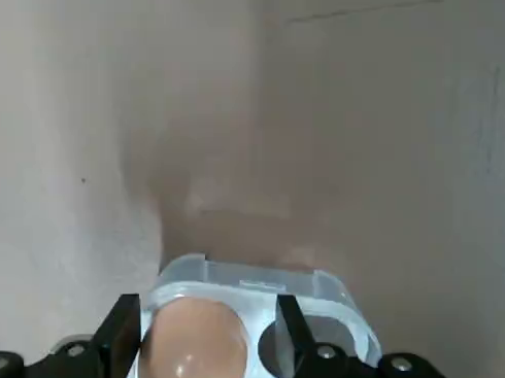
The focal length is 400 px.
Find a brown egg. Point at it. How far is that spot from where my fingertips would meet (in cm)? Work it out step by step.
Where the fingertips would meet: at (210, 312), depth ≈ 15.6 cm
Brown egg: at (195, 347), depth ≈ 13.5 cm
Forward = object depth - fingertip depth = 13.5 - 15.6 = -2.1 cm
Right of the fingertips ≈ -0.4 cm
Down from the fingertips ≈ 0.5 cm
Total distance = √(forward² + right² + down²) = √((-2.1)² + (-0.4)² + 0.5²) = 2.2 cm
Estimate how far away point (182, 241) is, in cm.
19.1
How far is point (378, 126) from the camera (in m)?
0.175
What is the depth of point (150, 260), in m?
0.194
